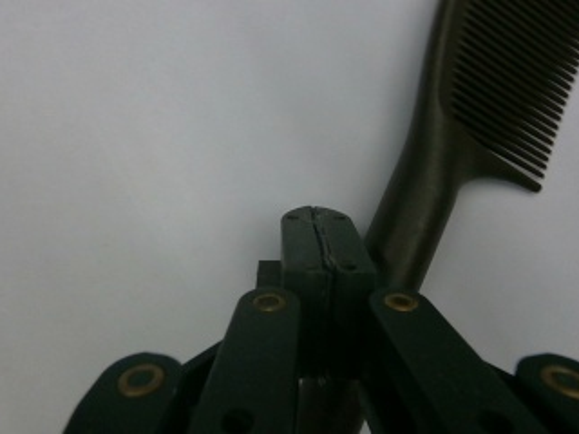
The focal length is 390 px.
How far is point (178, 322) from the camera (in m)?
0.114
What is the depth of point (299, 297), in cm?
7.4
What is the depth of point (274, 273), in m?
0.084
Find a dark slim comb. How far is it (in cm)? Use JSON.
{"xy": [507, 46], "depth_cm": 12.0}
